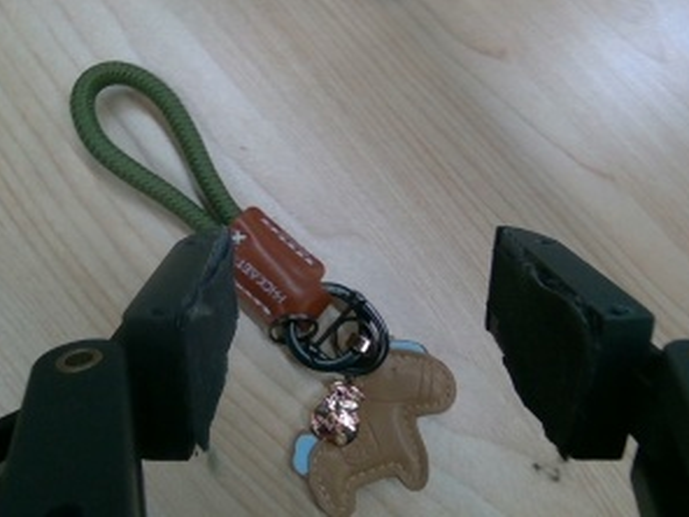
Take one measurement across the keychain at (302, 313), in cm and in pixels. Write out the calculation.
True size ≈ 15.4 cm
Edge pixels: (146, 71), (415, 487)
Size in pixels = sqrt((415 - 146)^2 + (487 - 71)^2) = 495 px
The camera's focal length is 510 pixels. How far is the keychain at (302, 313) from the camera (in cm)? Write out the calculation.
Distance = focal length * true size / size in pixels = 510 * 15.4 / 495 = 15.9 cm
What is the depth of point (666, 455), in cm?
6.3
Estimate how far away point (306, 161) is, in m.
0.175
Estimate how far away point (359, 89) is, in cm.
18.5
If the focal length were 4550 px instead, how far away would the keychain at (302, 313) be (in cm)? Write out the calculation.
Distance = focal length * true size / size in pixels = 4550 * 15.4 / 495 = 141.6 cm
